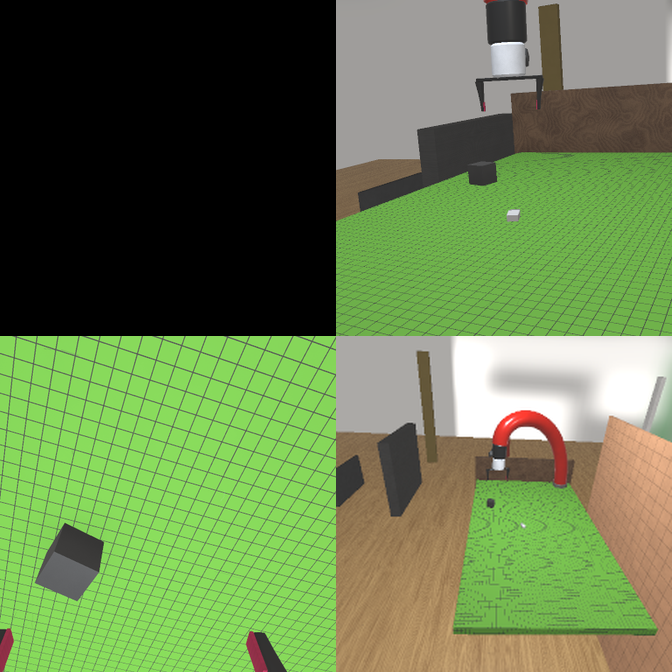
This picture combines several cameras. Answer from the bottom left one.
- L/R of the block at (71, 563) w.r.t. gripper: left
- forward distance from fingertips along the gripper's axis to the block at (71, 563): 8.8 cm
